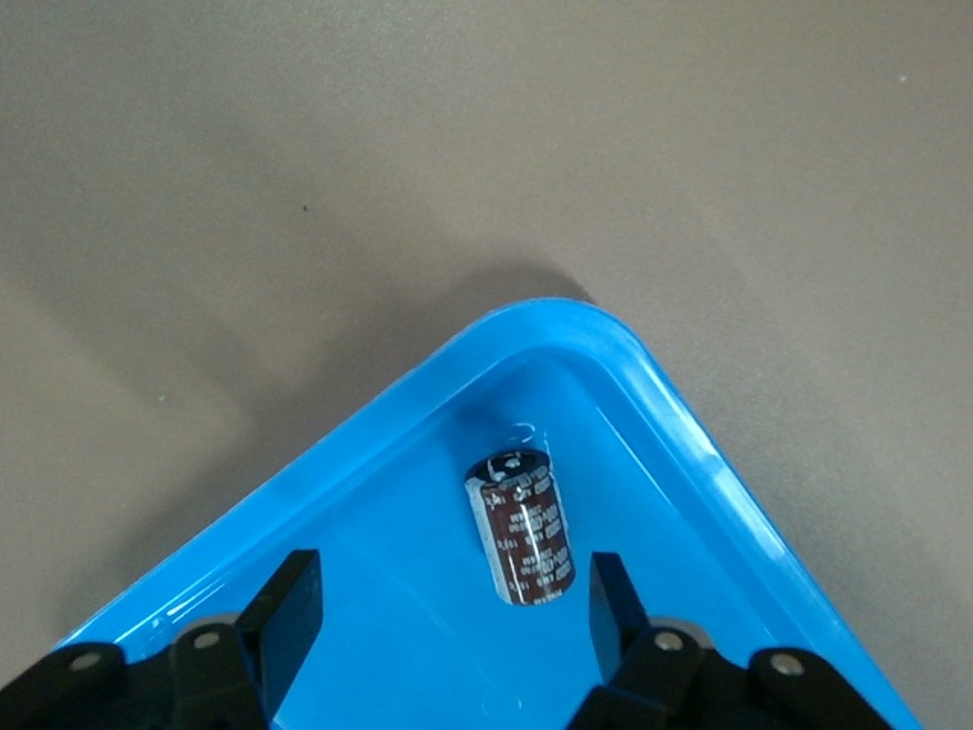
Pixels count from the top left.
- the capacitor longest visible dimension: 5cm.
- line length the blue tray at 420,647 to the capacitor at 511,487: 10cm.
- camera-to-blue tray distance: 24cm.
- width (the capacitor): 3cm.
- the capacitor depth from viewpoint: 19cm.
